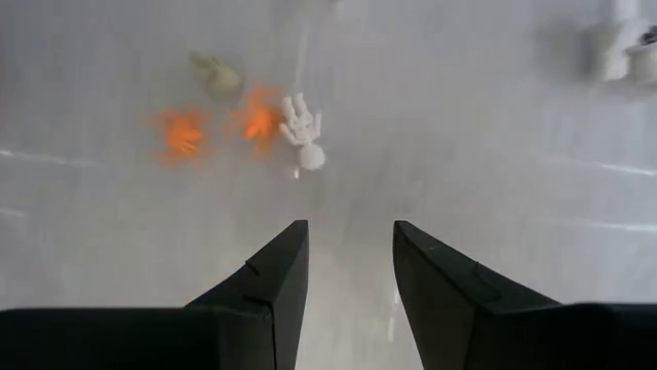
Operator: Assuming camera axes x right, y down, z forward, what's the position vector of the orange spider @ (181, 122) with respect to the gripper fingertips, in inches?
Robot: -3.3, -1.9, 2.3
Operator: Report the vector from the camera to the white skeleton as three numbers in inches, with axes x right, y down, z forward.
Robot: -0.5, -1.1, 6.4
